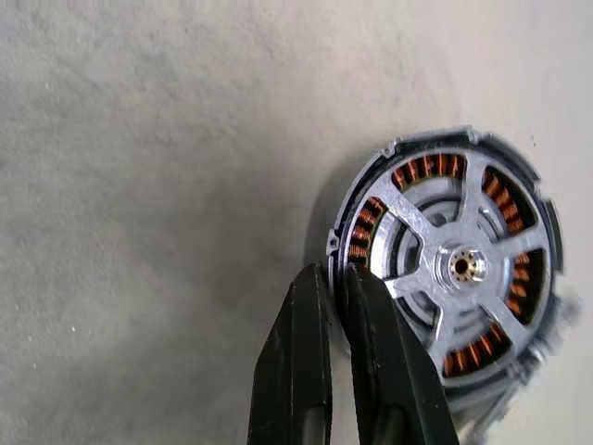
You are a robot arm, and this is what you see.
Input: Hey, which is nearer the camera, pixel (31, 159) or the motor housing at pixel (446, 269)?
Output: pixel (31, 159)
Input: Let me know the depth of pixel (284, 242).
Output: 11.4 cm
Input: Could you estimate how far pixel (82, 163) is from the camera?
Output: 8.5 cm
